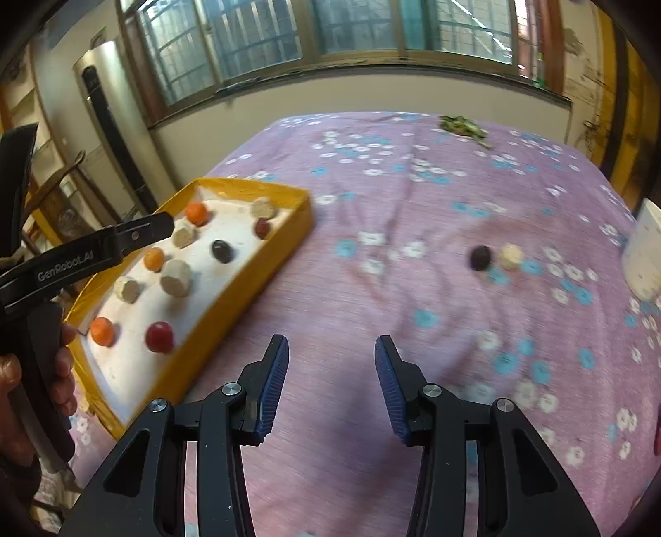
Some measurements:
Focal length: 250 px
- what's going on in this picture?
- a black two-fingered gripper is over a table with a purple floral cloth, with a yellow-rimmed tray of small round items on the left and a couple more items lying on the cloth.
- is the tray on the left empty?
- no, it has several small round items in it.
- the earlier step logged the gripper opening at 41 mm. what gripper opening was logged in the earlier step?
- it was logged at 41 mm.
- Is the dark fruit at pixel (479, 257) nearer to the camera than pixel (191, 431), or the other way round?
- Pixel (191, 431)
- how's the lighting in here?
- soft daylight, fairly even
